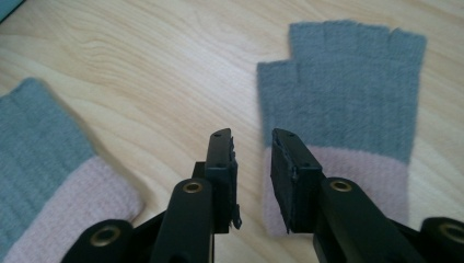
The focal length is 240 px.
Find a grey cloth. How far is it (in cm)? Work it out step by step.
Location: (338, 92)
Edges: (258, 76), (416, 96)
Apparent size = sqrt((416 - 258)^2 + (96 - 76)^2) = 159 px
True size: about 10.9 cm
Distance = focal length * true size / apparent size = 240 * 10.9 / 159 = 16.5 cm
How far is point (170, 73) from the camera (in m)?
0.189
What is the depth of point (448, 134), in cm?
15.5
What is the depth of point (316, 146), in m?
0.160
